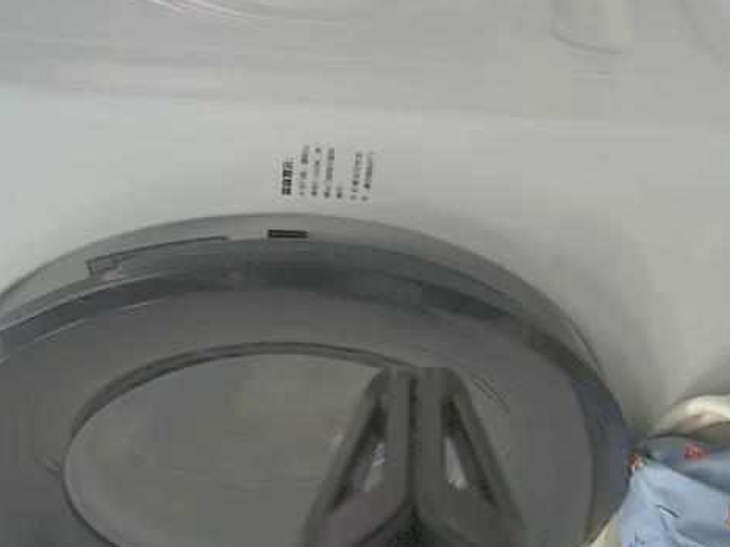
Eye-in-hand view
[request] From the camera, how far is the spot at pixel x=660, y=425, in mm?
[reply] Roughly 533 millimetres.
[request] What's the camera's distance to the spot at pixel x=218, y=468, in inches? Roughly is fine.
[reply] 24 inches.
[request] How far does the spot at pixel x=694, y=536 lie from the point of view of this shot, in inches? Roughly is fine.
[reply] 18 inches, roughly.
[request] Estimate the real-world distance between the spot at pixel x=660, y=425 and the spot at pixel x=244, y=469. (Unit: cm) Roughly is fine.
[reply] Roughly 32 centimetres in a straight line.
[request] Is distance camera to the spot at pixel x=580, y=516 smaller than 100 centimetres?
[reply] Yes
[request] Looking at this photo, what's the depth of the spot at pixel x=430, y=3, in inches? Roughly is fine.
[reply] Its depth is about 19 inches.
